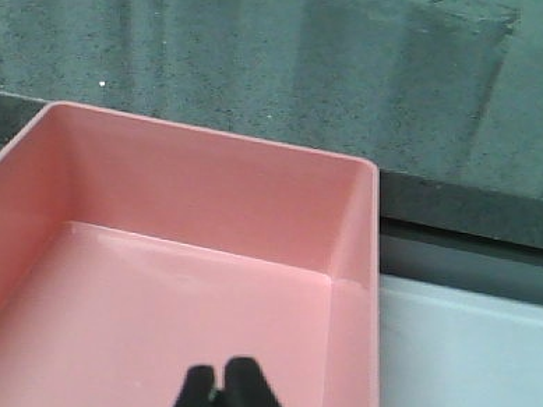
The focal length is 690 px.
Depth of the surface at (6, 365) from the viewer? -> 40.3 centimetres
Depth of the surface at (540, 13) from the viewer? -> 94.8 centimetres
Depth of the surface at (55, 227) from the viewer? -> 51.4 centimetres
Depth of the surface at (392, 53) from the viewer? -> 72.7 centimetres
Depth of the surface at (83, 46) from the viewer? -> 60.7 centimetres
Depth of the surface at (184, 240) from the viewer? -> 53.4 centimetres
